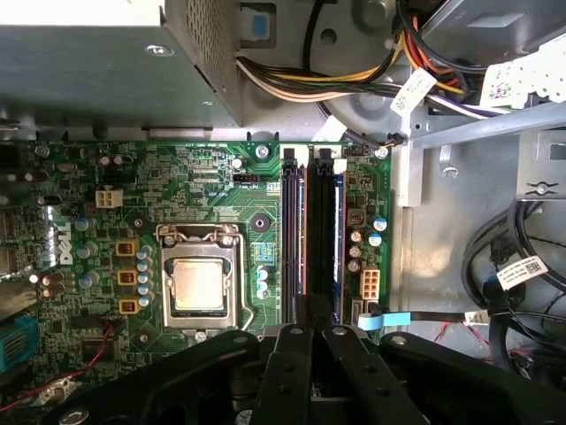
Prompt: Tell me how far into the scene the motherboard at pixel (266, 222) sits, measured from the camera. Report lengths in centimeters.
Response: 21.5cm

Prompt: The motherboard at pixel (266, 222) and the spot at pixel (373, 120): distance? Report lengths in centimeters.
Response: 9.3cm

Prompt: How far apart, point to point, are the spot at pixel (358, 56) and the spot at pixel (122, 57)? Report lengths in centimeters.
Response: 16.7cm

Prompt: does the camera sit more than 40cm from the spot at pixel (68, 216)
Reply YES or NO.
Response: NO

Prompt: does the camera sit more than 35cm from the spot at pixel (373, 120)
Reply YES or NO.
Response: NO

